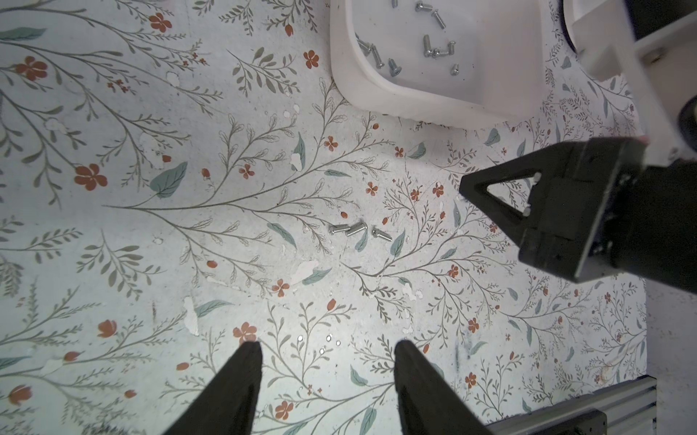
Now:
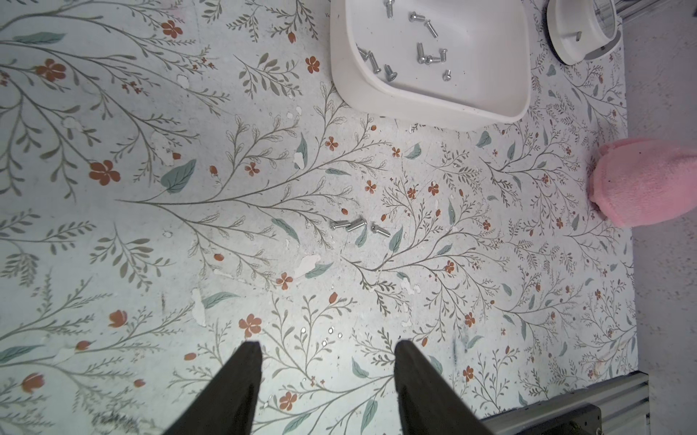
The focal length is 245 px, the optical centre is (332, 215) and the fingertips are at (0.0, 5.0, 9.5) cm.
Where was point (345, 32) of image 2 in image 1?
[345, 24]
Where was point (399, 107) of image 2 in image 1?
[402, 105]
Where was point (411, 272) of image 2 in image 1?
[413, 277]
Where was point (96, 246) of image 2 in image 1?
[83, 254]
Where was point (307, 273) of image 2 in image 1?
[304, 279]
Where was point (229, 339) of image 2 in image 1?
[223, 348]
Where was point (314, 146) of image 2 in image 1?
[313, 146]
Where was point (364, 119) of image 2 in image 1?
[366, 117]
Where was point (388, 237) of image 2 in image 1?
[389, 241]
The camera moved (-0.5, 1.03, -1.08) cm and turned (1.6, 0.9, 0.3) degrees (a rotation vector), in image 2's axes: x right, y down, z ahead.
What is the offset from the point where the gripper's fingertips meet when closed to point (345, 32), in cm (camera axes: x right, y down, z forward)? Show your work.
In image 1: (345, 24)
Lens distortion: small
Corrected for the turn = (345, 24) rotated by (-1.6, -0.9, -0.3) degrees = (340, 35)
Parallax in x = 340 − 345 = -5 px, too small to triangulate
Depth ≈ 20.5 cm
Right of the camera ≈ 1.1 cm
Down from the camera ≈ -14.5 cm
From the fingertips = (right, down, depth) − fingertips = (1.1, -14.5, 20.5) − (0.0, 5.0, 9.5) = (1.1, -19.5, 11.0) cm
Between the fingers? no
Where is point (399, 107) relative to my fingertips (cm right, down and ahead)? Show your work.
In image 1: (402, 105)
Lens distortion: small
Corrected for the turn = (402, 105) rotated by (-1.6, -0.9, -0.3) degrees = (396, 113)
Parallax in y = 113 − 107 = 6 px, too small to triangulate
Depth ≈ 24.0 cm
Right of the camera ≈ 6.7 cm
Down from the camera ≈ -10.0 cm
From the fingertips = (right, down, depth) − fingertips = (6.7, -10.0, 24.0) − (0.0, 5.0, 9.5) = (6.7, -15.0, 14.5) cm
Between the fingers? no
